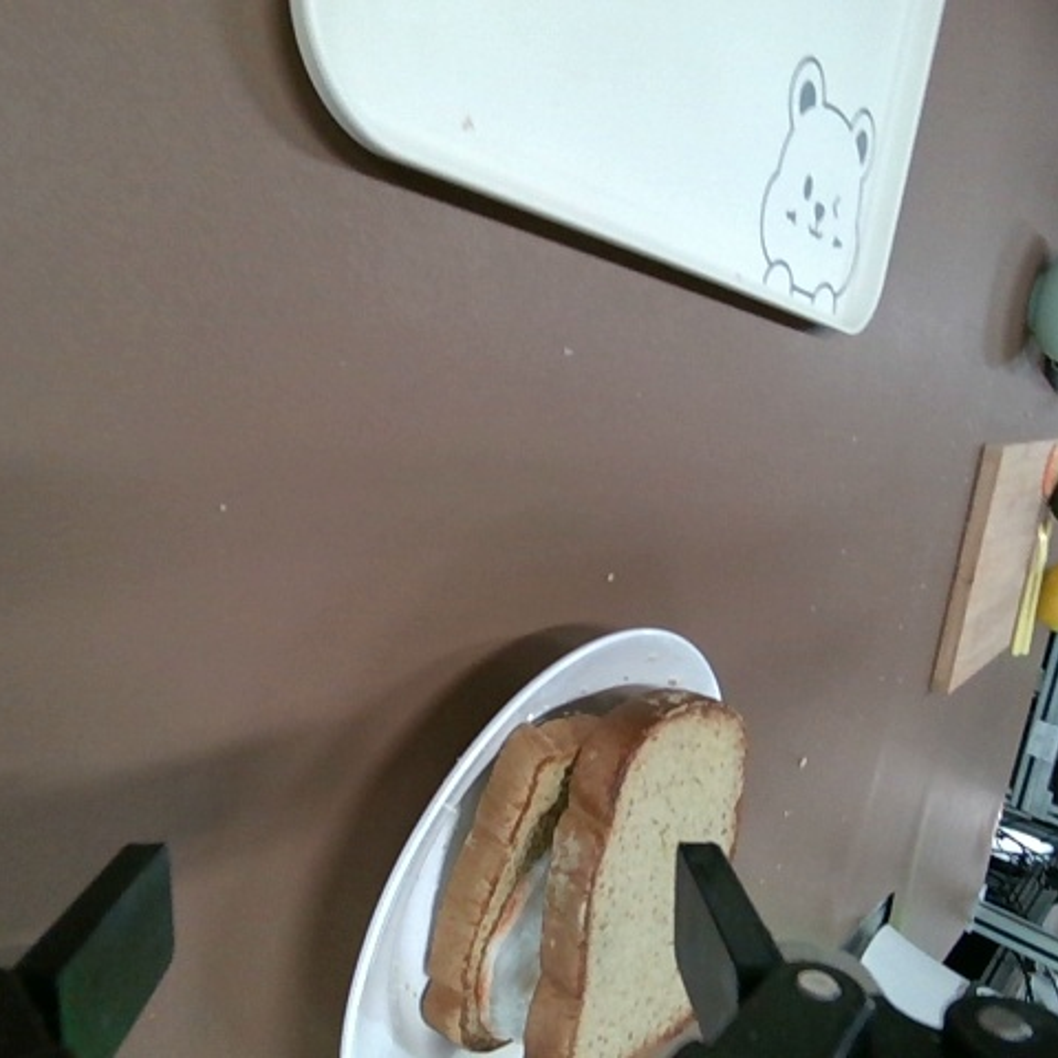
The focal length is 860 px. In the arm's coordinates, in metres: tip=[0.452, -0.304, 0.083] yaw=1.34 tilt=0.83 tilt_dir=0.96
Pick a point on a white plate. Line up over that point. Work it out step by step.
White plate: pixel (386, 1026)
Going straight down, the gripper lands at: (204, 701)
Offset right in the image ≈ 0.037 m
Offset up in the image ≈ -0.137 m
Image right, in the arm's axes = (cos(yaw), sin(yaw)) = (cos(1.34), sin(1.34)) = (0.229, 0.973)
Image up, in the arm's axes = (-sin(yaw), cos(yaw)) = (-0.973, 0.229)
Move = offset right × image right + offset up × image up = 0.037 × (0.229, 0.973) + (-0.137) × (-0.973, 0.229) = (0.142, 0.005) m
Goal = tip + move = (0.452, -0.304) + (0.142, 0.005) = (0.594, -0.299) m
Length of the move = √(0.142² + 0.005²) = 0.142 m
Already lined up (within 0.02 m)? 0.142 ≥ 0.02, so no
